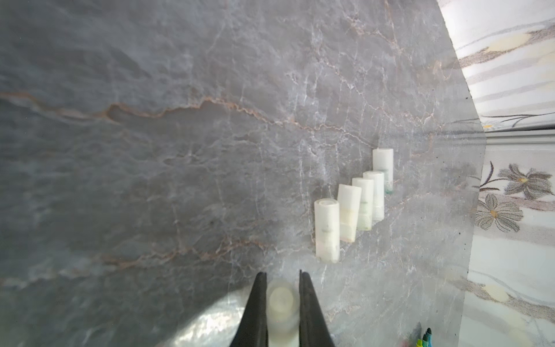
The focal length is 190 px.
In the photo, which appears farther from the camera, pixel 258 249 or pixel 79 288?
pixel 258 249

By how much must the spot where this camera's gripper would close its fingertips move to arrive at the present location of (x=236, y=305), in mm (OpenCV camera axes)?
(-23, 12, 3)

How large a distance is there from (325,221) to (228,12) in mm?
111

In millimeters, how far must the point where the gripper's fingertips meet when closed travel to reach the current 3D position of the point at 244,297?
22

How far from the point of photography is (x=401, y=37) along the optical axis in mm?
184

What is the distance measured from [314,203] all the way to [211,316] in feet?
0.253

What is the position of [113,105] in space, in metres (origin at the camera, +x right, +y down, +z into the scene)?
(-0.056, -0.020, 0.064)

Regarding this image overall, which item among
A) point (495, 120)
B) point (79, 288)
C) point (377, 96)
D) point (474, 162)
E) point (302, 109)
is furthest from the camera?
point (495, 120)

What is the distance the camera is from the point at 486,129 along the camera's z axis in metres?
0.586

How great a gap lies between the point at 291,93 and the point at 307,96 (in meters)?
0.012

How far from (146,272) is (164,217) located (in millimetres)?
20

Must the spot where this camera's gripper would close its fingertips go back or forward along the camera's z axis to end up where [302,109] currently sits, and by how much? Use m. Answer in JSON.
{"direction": "forward", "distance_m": 0.020}

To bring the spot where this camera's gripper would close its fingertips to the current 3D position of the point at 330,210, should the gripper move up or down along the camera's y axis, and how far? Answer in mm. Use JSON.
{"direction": "up", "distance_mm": 28}

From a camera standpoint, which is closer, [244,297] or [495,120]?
[244,297]

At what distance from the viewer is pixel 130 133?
67 millimetres

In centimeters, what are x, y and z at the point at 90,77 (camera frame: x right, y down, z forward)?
(-6.0, -2.7, 6.0)

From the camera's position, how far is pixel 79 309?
0.062 m

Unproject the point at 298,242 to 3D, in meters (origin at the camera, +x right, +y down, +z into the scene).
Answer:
(0.009, 0.041, 0.121)

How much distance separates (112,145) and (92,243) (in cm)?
3.1

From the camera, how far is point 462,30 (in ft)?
1.008

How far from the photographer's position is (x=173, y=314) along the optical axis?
80mm

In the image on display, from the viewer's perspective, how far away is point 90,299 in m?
0.064

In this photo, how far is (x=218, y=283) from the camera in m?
0.091

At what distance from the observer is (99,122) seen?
2.44 inches

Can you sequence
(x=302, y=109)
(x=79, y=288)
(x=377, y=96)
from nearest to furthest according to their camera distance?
(x=79, y=288) → (x=302, y=109) → (x=377, y=96)

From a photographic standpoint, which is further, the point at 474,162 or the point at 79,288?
the point at 474,162
